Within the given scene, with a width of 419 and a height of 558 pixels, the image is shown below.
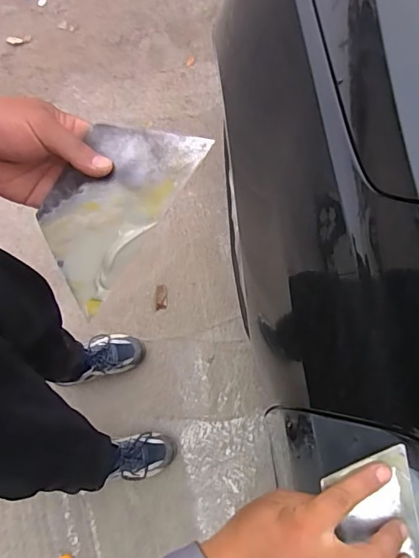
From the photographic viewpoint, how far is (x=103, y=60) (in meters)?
1.636

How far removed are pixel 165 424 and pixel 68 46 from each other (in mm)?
1385

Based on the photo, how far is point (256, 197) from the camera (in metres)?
0.929

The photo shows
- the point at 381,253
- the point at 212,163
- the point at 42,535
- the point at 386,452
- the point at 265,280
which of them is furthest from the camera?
the point at 212,163

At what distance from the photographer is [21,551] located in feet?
3.817

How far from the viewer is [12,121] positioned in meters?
0.351

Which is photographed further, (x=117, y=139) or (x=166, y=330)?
(x=166, y=330)

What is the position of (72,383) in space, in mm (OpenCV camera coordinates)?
(-382, 291, 1246)

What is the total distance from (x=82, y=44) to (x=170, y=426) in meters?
1.374

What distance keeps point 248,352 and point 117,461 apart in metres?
0.452

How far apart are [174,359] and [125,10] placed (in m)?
1.321

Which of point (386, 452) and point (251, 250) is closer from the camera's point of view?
point (386, 452)

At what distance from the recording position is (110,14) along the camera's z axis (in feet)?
5.454

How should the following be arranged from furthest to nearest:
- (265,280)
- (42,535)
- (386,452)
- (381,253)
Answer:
(42,535) > (265,280) > (381,253) > (386,452)

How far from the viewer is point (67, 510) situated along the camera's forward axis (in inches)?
47.19

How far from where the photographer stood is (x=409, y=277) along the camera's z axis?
39.0cm

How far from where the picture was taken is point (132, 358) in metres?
1.252

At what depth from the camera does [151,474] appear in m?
1.173

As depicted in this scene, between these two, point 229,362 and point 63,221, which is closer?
point 63,221

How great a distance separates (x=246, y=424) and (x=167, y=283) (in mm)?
463

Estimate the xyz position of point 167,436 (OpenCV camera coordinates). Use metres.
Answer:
(-0.116, 0.431, 1.229)

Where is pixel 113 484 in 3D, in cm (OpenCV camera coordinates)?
(-26.0, 55.8, 121.6)

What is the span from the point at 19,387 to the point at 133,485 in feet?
2.163
